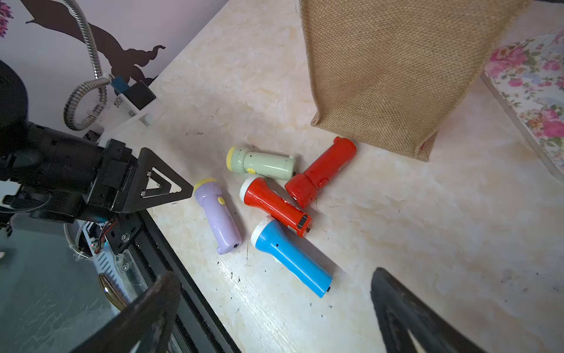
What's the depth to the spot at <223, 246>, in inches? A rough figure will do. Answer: Depth: 12 in.
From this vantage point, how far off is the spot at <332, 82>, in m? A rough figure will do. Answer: About 0.28 m from the camera.
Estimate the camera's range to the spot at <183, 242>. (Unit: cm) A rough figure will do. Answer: Around 36 cm.
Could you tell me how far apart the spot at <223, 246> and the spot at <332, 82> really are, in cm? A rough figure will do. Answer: I get 28 cm.
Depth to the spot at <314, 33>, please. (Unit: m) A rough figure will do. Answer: 0.23 m from the camera.
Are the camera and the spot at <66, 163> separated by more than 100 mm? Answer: Yes
